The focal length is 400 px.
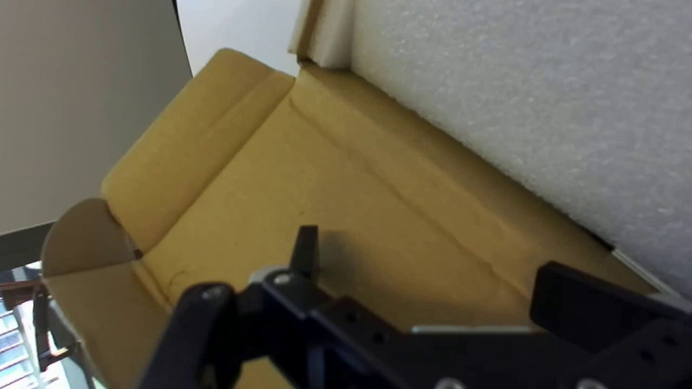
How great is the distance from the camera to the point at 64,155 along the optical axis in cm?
121.7

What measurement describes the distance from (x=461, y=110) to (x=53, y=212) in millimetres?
1407

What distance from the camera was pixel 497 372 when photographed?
0.274 ft

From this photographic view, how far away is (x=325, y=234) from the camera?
0.546ft

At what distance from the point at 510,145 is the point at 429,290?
0.195 feet

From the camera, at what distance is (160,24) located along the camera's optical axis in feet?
4.79

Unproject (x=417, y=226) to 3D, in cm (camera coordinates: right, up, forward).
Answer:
(2.7, -1.2, 15.6)

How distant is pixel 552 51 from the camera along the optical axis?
0.373ft

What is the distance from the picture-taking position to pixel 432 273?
0.15 meters

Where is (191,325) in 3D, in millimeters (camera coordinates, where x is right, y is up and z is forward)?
(-38, -31, 95)

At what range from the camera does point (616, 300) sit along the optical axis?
0.335 ft

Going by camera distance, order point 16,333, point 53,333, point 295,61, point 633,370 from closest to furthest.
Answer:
point 633,370, point 295,61, point 53,333, point 16,333

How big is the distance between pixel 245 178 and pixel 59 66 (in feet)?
4.48

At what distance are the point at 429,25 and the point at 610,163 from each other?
2.98 inches

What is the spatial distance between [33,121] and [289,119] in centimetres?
132.0

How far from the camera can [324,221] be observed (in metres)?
0.17

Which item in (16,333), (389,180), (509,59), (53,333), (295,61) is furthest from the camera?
(16,333)

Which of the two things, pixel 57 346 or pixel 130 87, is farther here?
pixel 57 346

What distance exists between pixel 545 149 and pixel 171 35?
1654 mm

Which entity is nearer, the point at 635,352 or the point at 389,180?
the point at 635,352

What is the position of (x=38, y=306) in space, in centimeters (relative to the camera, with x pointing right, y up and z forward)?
(-172.0, -61.1, 219.8)

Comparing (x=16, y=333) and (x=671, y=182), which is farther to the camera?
(x=16, y=333)

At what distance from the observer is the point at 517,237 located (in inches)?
5.30
